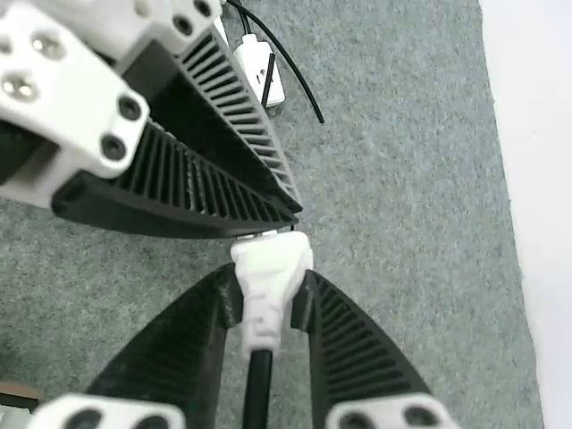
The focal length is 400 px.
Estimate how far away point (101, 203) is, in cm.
8.7
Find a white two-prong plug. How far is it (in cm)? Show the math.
Location: (270, 264)
Opposite edges: (269, 232), (281, 334)
Size in pixels = sqrt((281 - 269)**2 + (334 - 232)**2) = 103 px
Physical size ~ 3.3 cm
Distance = focal length * physical size / size in pixels = 400 * 3.3 / 103 = 12.8 cm
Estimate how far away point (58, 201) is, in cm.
8.5
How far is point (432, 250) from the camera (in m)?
0.429
